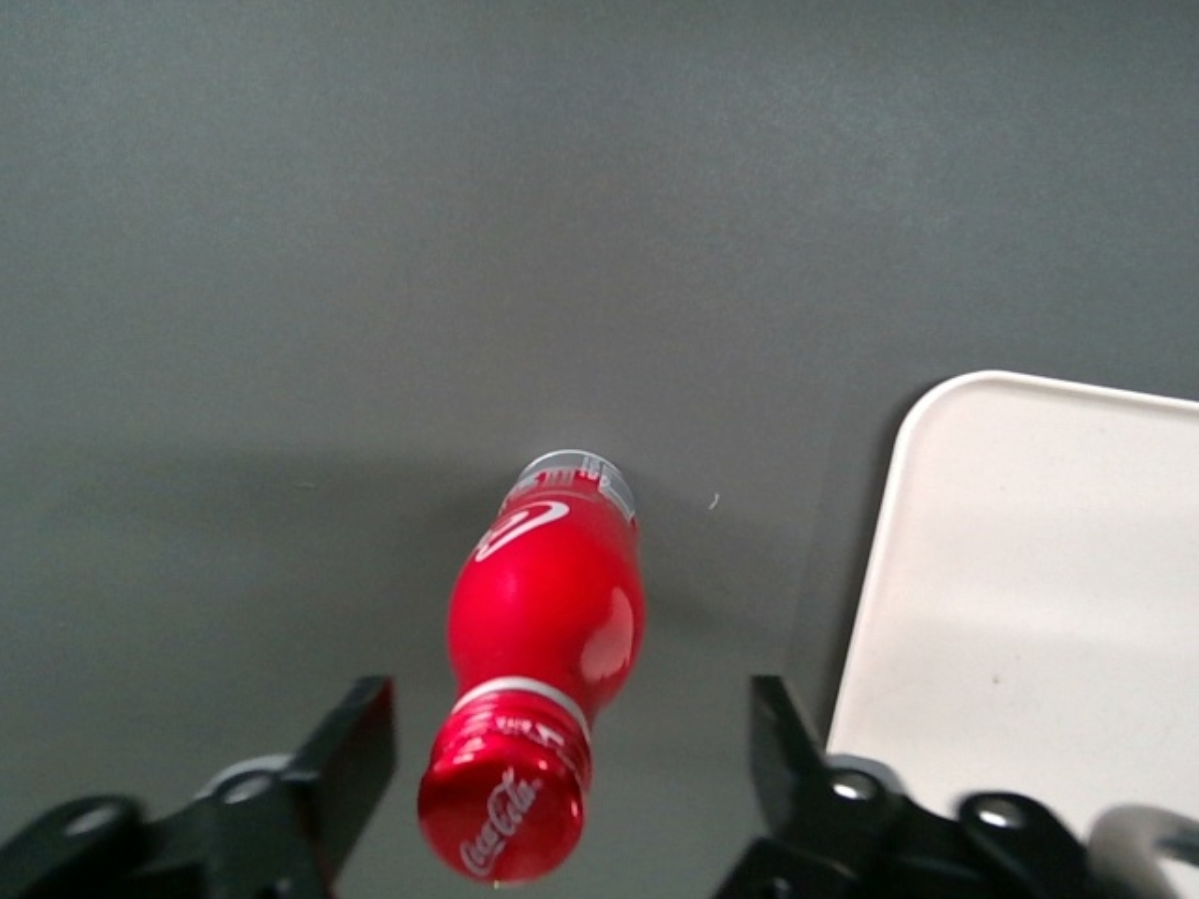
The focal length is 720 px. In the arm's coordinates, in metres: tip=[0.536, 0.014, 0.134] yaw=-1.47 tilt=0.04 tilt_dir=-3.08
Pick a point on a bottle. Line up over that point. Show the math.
Bottle: at (547, 607)
Going straight down, the gripper lands at: (562, 698)
Gap right in the picture: about -0.003 m
Gap up in the picture: about 0.016 m
Picture right, in the arm's axes = (cos(yaw), sin(yaw)) = (cos(-1.47), sin(-1.47)) = (0.101, -0.995)
Picture up, in the arm's axes = (-sin(yaw), cos(yaw)) = (0.995, 0.101)
Move = gap right * picture right + gap up * picture up = -0.003 * (0.101, -0.995) + 0.016 * (0.995, 0.101) = (0.016, 0.005) m
New position = tip + move = (0.536, 0.014) + (0.016, 0.005) = (0.552, 0.019) m
Distance to move = sqrt(0.016^2 + 0.005^2) = 0.017 m
Lined up already (within 0.02 m)? 0.017 < 0.02, so yes
